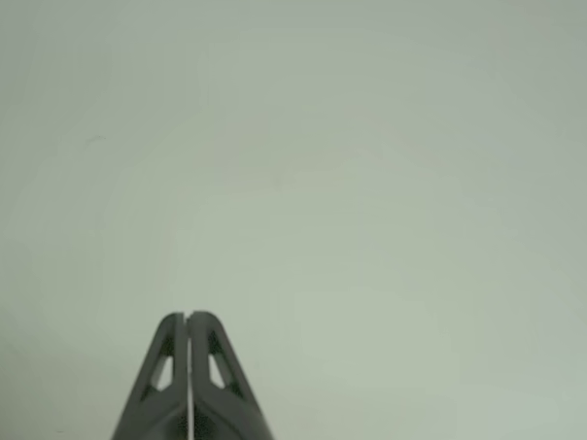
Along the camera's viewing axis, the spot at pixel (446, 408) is 89 cm out.
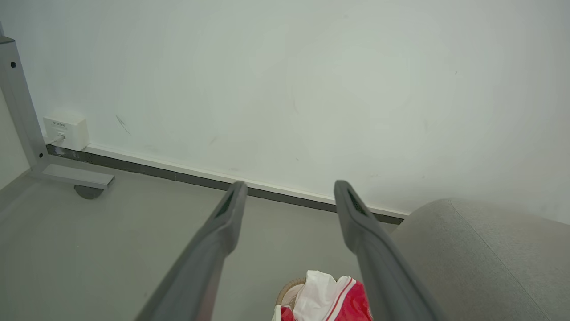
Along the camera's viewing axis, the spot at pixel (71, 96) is 59 cm out.
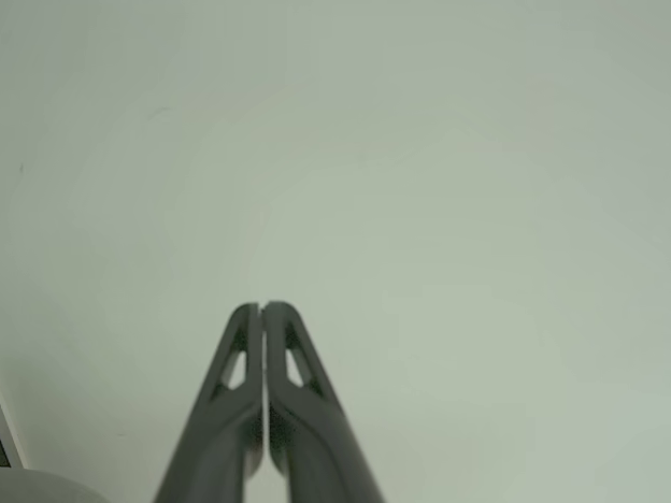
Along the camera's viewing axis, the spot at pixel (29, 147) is 59 cm out.
